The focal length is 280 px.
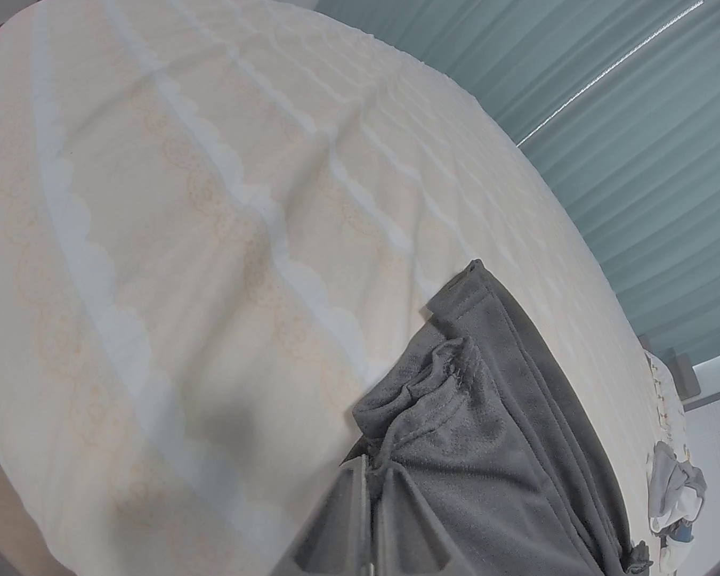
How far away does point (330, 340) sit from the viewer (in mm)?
117

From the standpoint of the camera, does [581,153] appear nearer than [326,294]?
No

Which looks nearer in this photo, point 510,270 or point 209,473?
point 209,473

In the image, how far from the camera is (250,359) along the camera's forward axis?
0.094 metres

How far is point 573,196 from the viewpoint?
1.185 m

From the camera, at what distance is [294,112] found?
188mm

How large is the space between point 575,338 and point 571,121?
4.457 feet

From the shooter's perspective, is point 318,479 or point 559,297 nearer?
point 318,479

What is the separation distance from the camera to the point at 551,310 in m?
0.283

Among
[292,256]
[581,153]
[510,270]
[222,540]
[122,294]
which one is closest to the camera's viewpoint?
[222,540]

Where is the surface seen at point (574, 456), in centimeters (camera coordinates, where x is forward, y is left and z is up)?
(15.9, -17.2, -13.0)

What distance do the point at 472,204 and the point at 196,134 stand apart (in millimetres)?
261

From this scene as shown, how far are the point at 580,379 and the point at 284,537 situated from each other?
0.339m

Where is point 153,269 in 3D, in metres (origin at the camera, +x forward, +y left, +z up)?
(0.089, 0.076, 0.009)

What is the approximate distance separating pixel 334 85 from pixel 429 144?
0.125 meters

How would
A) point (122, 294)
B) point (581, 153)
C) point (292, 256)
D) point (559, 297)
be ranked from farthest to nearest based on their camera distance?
point (581, 153), point (559, 297), point (292, 256), point (122, 294)

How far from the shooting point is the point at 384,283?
0.151 metres

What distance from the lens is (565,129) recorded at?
1062 mm

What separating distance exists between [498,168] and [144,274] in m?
0.557

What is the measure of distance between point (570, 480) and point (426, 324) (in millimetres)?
182

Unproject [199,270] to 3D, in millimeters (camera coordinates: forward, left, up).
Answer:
(98, 61, 8)

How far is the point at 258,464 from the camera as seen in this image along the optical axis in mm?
77

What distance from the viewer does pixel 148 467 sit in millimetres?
59
